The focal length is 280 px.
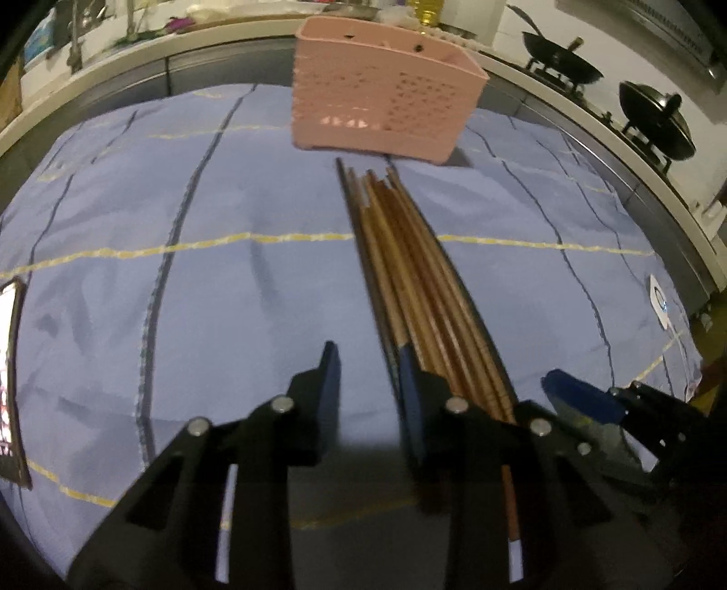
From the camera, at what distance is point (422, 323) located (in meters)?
0.152

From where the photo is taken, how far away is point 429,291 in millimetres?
164

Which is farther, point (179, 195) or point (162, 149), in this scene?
point (162, 149)

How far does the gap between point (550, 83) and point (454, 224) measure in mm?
834

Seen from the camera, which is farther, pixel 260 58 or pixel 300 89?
pixel 260 58

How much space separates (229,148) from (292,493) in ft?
0.850

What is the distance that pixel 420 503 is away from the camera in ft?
0.338

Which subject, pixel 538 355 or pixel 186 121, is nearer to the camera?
pixel 538 355

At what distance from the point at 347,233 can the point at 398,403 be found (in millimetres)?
108

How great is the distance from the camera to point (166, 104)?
252mm

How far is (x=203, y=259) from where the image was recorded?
14.5 centimetres

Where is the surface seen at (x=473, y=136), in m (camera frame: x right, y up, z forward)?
(0.146, 0.208, 0.328)

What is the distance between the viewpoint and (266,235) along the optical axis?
0.537 ft

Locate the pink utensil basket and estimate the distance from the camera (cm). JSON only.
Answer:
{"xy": [382, 114], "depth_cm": 20.5}

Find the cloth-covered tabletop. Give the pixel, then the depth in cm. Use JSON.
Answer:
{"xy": [227, 272], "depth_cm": 14.4}

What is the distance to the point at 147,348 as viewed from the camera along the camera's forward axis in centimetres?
11.0

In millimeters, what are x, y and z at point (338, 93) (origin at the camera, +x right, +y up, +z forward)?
(-23, 155, 184)

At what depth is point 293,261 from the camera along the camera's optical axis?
15.9 cm
